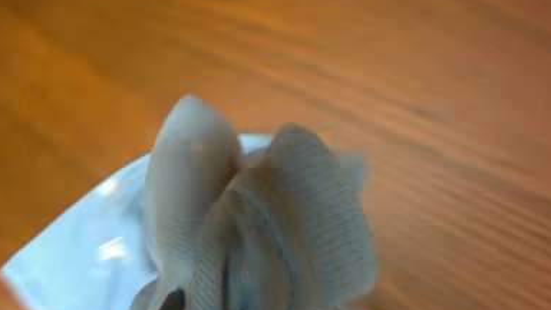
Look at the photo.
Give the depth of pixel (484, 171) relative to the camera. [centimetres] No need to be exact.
37 centimeters
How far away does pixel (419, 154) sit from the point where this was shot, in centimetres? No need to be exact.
37 centimeters
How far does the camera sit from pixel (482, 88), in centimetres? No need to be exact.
38 centimeters
